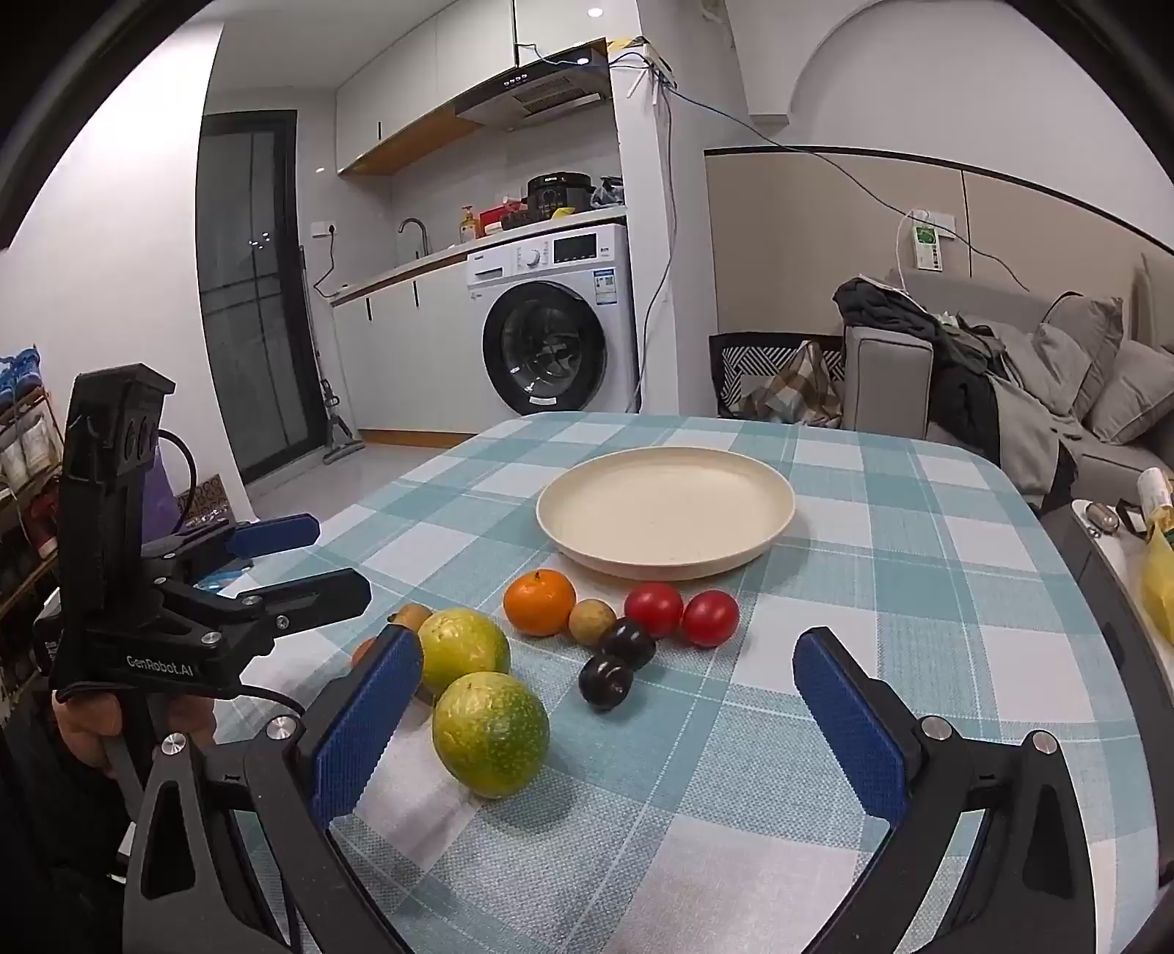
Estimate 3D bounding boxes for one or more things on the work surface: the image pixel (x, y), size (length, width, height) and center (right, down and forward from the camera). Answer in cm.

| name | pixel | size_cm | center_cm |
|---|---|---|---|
| green citrus fruit | [490, 731] | [4.1, 3.6, 4.9] | [-3.5, 10.6, 14.9] |
| dark purple grape | [604, 681] | [1.9, 1.9, 2.3] | [0.8, 9.7, 19.0] |
| red cherry tomato | [710, 618] | [2.6, 2.0, 2.7] | [6.3, 7.7, 21.6] |
| red cherry tomato | [659, 607] | [2.5, 2.3, 2.8] | [3.6, 7.5, 22.8] |

